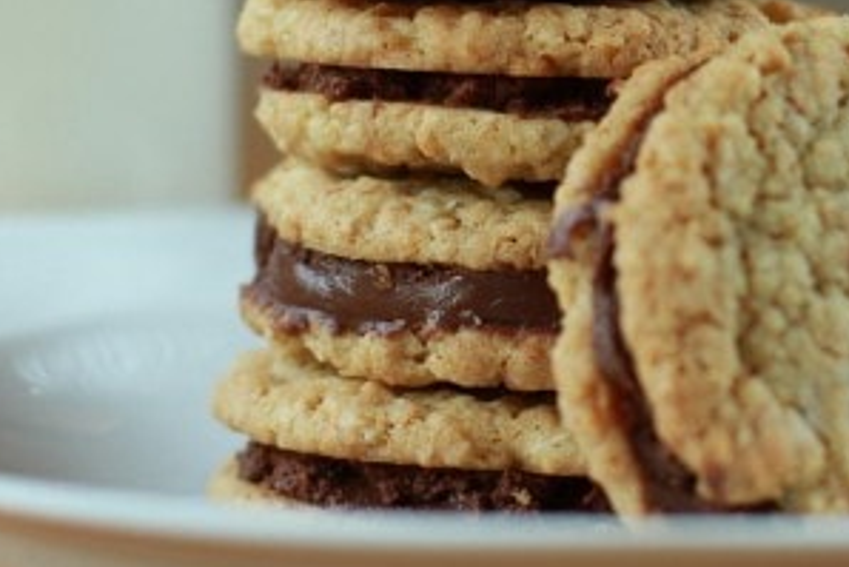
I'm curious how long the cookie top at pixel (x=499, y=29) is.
6.1 cm
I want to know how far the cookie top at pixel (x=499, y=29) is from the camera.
43.3 cm
